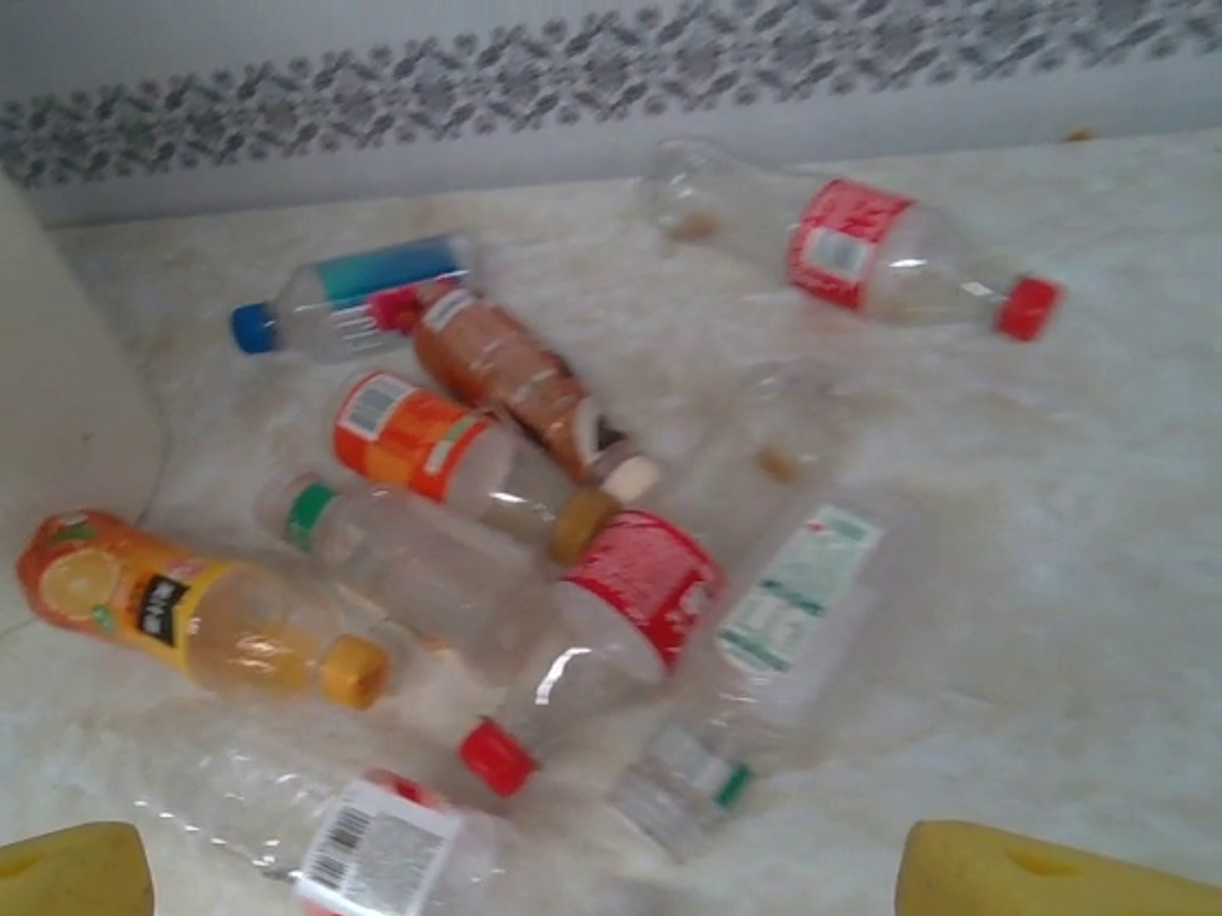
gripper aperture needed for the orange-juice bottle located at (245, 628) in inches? 2.1 inches
